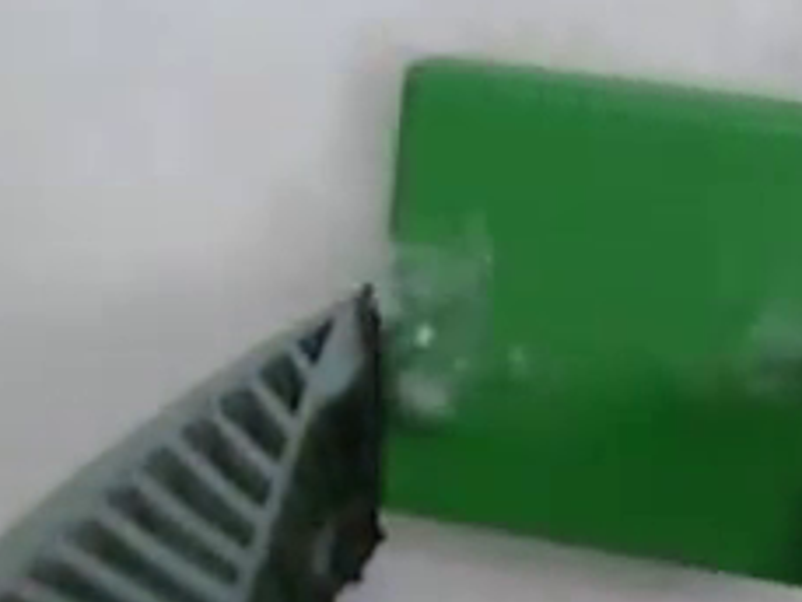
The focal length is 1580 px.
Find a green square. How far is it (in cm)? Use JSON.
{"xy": [635, 271], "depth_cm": 11.3}
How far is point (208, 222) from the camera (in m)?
0.131
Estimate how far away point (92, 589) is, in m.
0.090
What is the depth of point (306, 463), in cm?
10.1
